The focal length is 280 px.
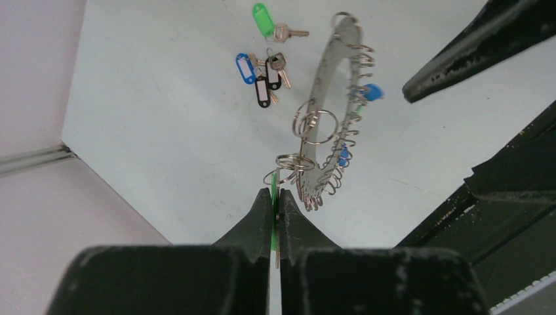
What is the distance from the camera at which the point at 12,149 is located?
24.15 inches

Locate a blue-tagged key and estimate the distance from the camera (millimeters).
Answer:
(245,67), 436 millimeters

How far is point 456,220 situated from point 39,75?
78.2 centimetres

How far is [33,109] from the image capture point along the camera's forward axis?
0.594m

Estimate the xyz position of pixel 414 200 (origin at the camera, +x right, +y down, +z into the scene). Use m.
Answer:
(0.187, 0.059, 0.393)

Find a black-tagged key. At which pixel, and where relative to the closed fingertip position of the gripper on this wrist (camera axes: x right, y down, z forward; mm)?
[262,92], offset (-25, -119, 287)

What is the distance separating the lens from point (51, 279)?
0.514 metres

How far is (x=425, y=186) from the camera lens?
38.2cm

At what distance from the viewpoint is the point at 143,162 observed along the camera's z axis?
23.17 inches

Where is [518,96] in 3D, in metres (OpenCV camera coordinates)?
(0.271, -0.070, 0.317)

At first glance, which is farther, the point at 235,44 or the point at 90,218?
the point at 90,218

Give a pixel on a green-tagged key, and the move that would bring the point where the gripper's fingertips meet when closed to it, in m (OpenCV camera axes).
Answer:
(263, 19), offset (-0.022, -0.219, 0.257)

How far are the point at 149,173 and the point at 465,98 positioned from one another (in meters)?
0.569

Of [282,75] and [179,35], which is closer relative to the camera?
[282,75]

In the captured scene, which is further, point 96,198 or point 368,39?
point 96,198

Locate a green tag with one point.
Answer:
[273,215]

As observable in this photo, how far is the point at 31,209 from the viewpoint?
589mm

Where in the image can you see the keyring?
[332, 104]

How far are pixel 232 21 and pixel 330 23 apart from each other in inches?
6.05

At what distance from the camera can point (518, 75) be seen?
1.024ft

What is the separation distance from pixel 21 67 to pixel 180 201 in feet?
1.264

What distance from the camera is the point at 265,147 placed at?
46.5 centimetres
